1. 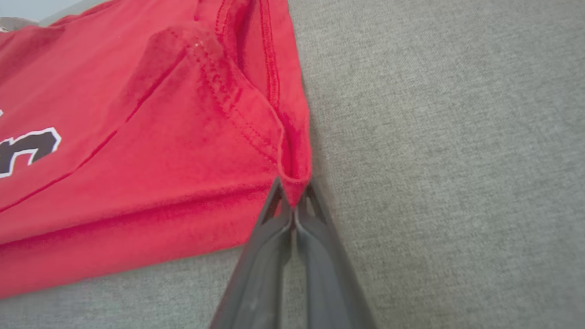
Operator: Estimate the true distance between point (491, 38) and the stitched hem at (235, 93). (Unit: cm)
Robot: 11.5
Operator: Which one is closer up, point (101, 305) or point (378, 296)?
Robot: point (378, 296)
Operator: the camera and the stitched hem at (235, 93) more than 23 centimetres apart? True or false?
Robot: False.
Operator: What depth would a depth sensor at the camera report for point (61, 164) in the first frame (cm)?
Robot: 15.0
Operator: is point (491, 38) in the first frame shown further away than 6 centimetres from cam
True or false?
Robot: True.
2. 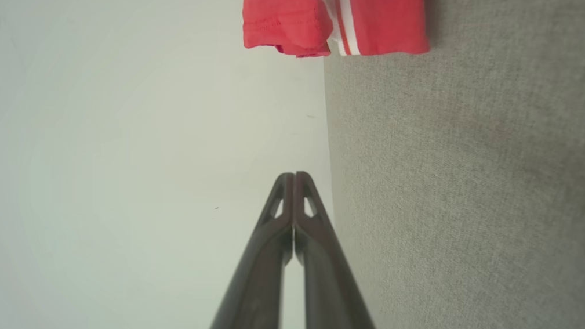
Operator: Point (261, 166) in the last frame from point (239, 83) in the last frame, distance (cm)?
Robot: 16.1
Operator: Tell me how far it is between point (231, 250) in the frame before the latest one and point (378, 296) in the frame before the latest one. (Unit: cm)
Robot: 5.5
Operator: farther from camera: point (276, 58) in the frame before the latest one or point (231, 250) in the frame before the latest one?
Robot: point (276, 58) in the frame before the latest one
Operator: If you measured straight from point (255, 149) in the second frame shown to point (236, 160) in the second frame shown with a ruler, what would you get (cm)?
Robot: 4.2
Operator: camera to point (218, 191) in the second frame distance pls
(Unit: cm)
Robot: 57.0
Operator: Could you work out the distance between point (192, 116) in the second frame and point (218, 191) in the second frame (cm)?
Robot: 15.2
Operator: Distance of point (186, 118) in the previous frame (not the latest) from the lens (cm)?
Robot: 13.7
